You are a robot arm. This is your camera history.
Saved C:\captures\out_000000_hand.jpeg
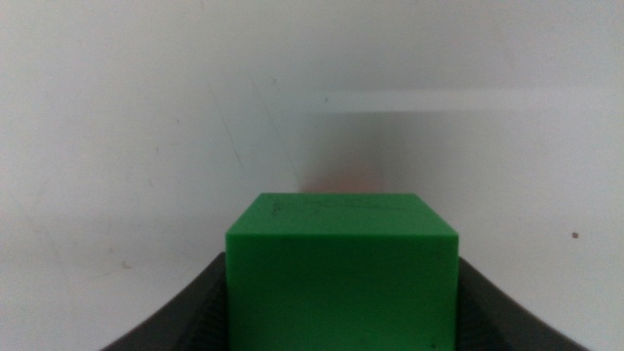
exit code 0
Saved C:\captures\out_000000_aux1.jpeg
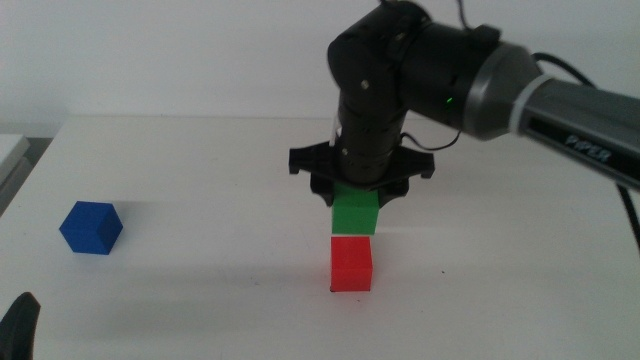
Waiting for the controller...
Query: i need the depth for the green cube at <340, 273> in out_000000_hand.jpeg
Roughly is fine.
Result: 97mm
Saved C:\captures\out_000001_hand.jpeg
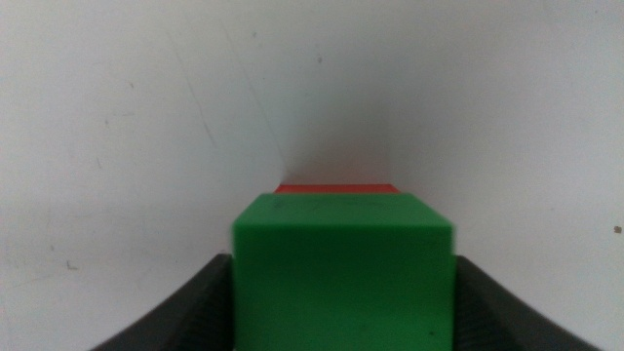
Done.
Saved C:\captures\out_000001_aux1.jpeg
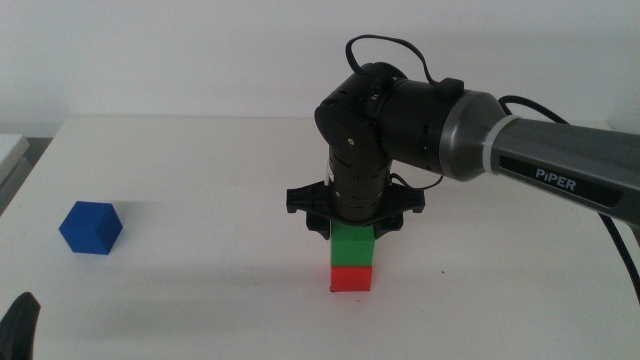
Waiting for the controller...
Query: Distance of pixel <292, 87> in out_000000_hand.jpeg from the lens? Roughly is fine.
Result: 234mm
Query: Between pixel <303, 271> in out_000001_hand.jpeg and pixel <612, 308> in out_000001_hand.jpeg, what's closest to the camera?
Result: pixel <303, 271> in out_000001_hand.jpeg
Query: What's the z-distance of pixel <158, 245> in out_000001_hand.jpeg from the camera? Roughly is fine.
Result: 191mm
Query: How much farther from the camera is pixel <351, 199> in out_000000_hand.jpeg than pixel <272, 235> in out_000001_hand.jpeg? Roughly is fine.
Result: 53mm
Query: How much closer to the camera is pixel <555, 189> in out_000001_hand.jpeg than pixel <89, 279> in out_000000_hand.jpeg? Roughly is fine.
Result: 54mm
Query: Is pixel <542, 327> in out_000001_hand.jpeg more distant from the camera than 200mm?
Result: no
